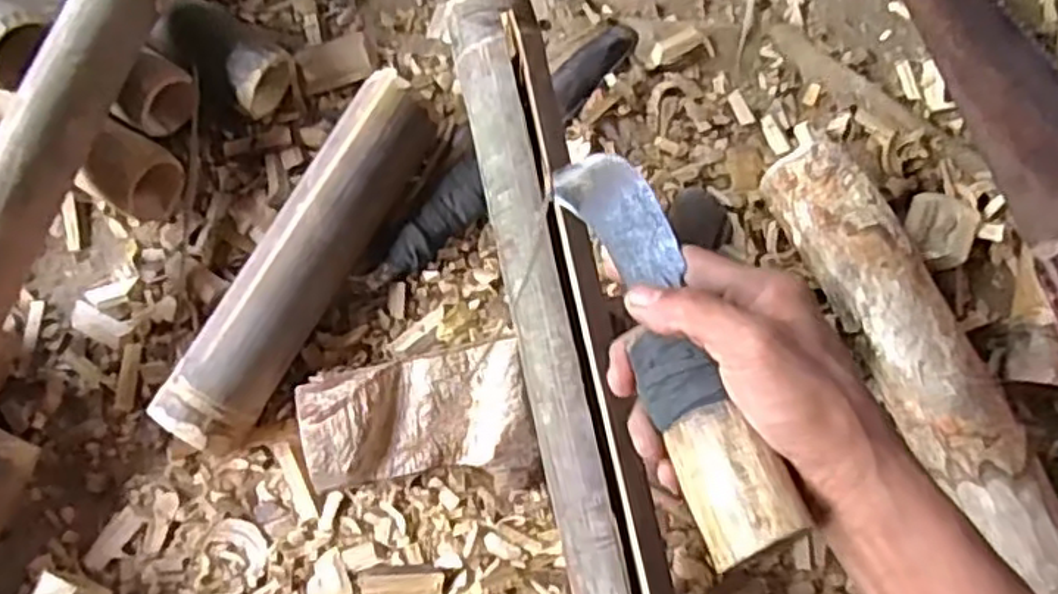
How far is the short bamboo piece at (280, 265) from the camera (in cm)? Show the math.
Opposite edges: (416, 92), (184, 442)
Actual span ≈ 28.2 cm
Span in pixels = √((416 − 184)² + (442 − 92)²) = 420 px
Focal length ≈ 840 px
Distance from the camera = focal length × actual span / span in pixels = 840 × 28.2 / 420 = 56.4 cm
